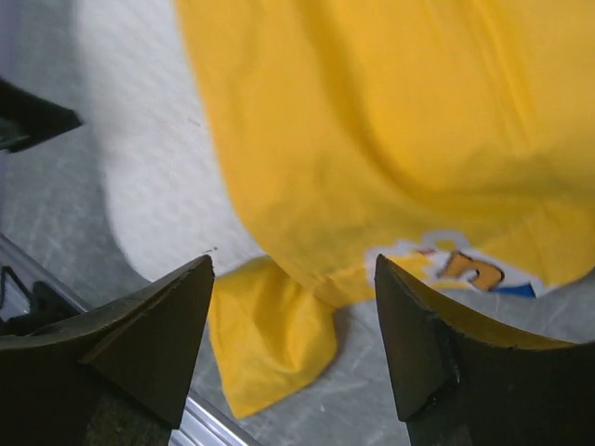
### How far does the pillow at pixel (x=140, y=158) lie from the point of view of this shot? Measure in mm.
288 millimetres

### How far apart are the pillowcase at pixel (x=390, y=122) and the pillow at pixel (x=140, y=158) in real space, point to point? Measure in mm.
203 millimetres

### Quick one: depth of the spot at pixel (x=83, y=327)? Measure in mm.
78 millimetres

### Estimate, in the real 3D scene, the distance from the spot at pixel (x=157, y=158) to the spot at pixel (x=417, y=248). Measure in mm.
203 millimetres

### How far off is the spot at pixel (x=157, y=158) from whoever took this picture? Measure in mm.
281 millimetres

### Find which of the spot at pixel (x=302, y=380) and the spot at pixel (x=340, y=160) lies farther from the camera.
The spot at pixel (x=302, y=380)

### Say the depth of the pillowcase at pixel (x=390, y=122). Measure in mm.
183 millimetres

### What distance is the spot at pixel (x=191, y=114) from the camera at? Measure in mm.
267 millimetres

